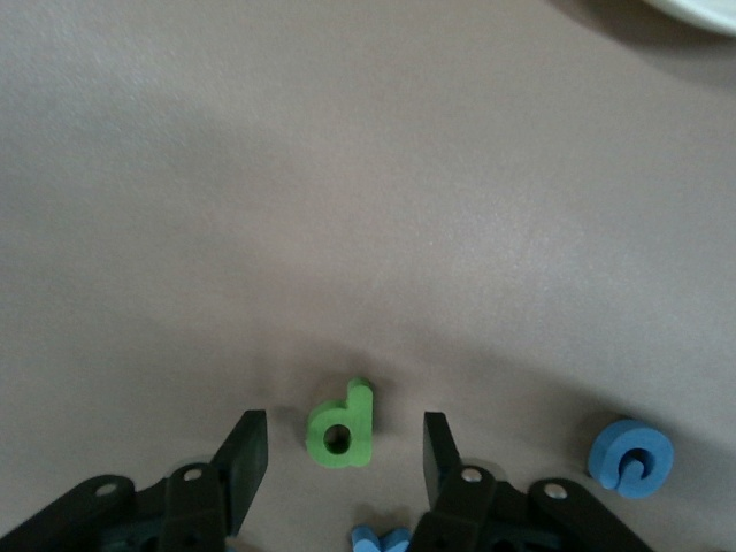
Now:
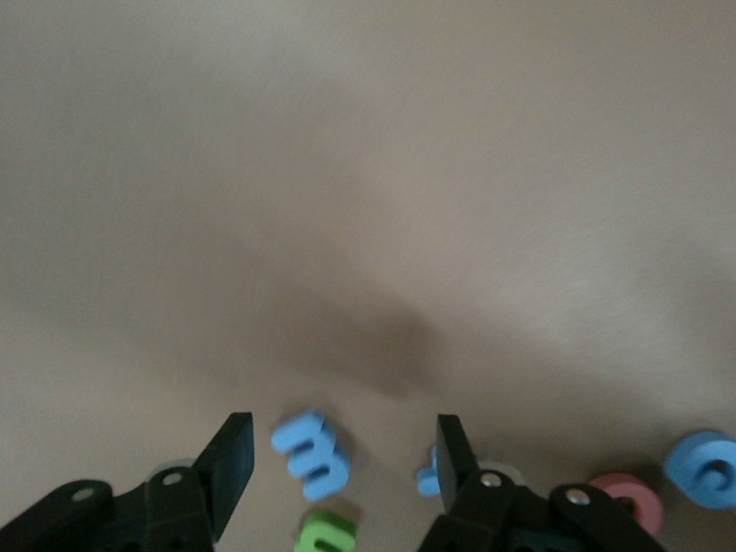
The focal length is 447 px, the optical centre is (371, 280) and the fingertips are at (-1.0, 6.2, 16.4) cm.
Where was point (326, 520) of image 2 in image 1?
out of view
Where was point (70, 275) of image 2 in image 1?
out of view
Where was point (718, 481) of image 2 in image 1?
[639, 470]
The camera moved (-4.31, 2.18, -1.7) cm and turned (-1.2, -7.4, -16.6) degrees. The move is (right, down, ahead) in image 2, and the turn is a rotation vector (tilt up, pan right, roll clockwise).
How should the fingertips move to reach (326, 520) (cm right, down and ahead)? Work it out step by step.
Match in image 1: out of view, so can't triangulate
Depth by eye ≈ 20.3 cm
Right of the camera = (x − centre x) × depth ÷ focal length = (326 − 371) × 20.3 ÷ 447 = -2.0 cm
Down from the camera = (y − centre y) × depth ÷ focal length = (520 − 280) × 20.3 ÷ 447 = 10.9 cm
Offset = (right, down, depth) − fingertips = (-2.0, 10.9, 20.3) − (-1.0, 6.2, 16.4) = (-1.0, 4.7, 3.9) cm
Between the fingers? no
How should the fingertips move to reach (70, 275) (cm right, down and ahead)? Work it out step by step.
Match in image 1: out of view, so can't triangulate
Depth by eye ≈ 19.2 cm
Right of the camera ≈ -13.1 cm
Down from the camera ≈ -0.2 cm
Offset = (right, down, depth) − fingertips = (-13.1, -0.2, 19.2) − (-1.0, 6.2, 16.4) = (-12.1, -6.4, 2.8) cm
Between the fingers? no
